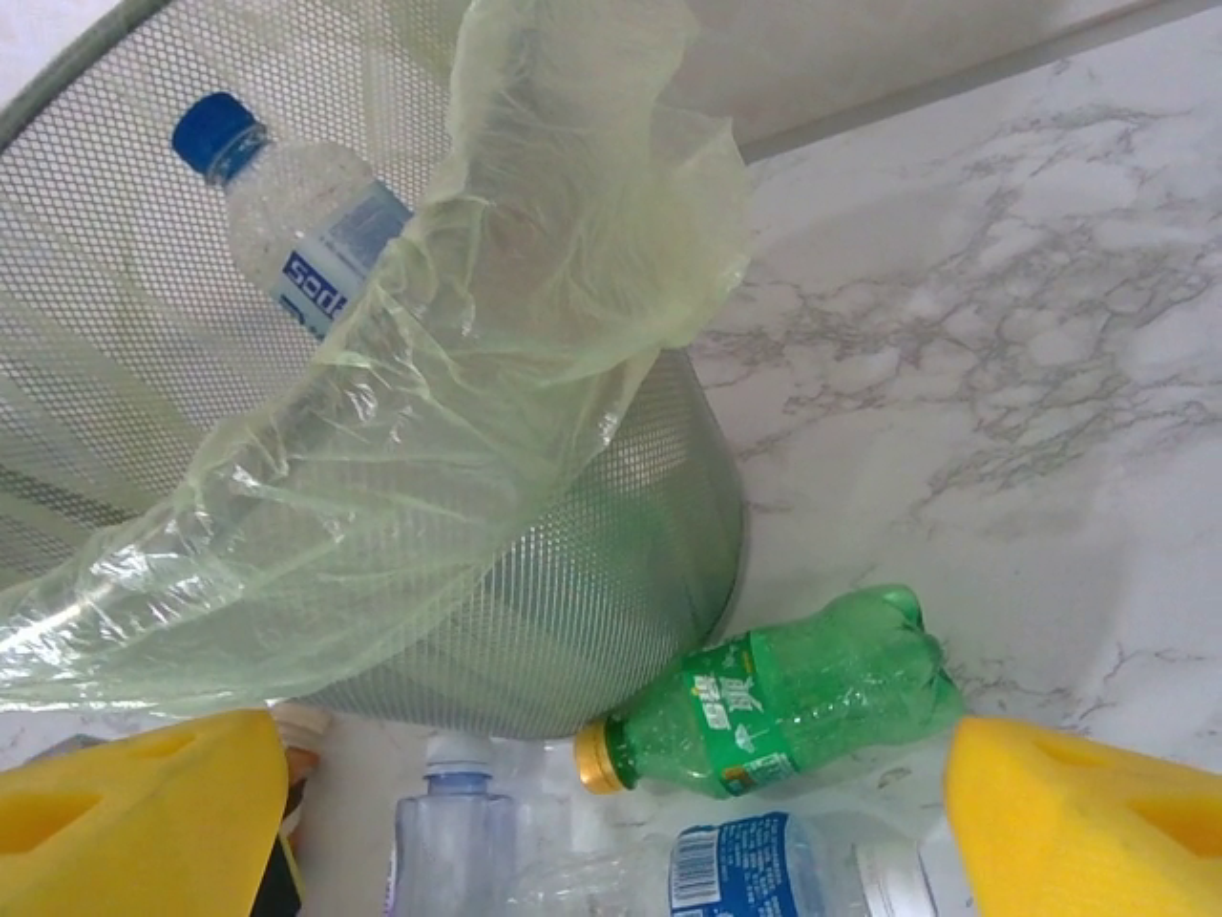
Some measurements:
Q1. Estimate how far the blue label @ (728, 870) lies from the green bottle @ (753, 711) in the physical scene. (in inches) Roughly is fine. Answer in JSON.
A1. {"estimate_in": 2}

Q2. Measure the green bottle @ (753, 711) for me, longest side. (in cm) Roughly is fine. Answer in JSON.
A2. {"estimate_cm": 16}

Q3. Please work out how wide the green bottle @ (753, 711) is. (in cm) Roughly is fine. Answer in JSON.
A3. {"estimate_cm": 6}

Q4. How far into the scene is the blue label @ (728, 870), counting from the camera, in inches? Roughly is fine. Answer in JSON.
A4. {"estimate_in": 11}

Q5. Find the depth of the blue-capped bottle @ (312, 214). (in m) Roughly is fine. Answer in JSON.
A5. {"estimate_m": 0.29}

